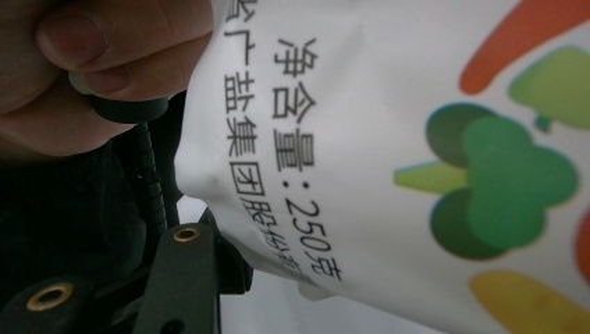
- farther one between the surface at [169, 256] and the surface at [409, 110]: surface at [169, 256]
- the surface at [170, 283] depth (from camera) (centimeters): 7.1
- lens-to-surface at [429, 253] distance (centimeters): 5.4
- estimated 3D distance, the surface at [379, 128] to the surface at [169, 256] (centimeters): 6.4
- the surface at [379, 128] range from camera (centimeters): 5.3
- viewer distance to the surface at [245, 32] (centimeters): 6.5
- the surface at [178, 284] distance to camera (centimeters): 7.1
